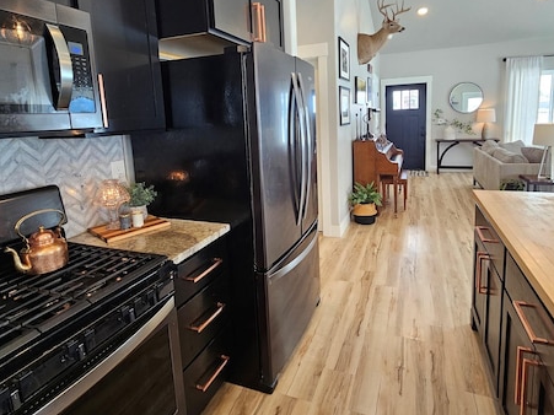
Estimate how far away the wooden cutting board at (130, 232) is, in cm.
147.5
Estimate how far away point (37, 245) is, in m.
1.070
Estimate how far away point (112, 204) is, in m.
1.496
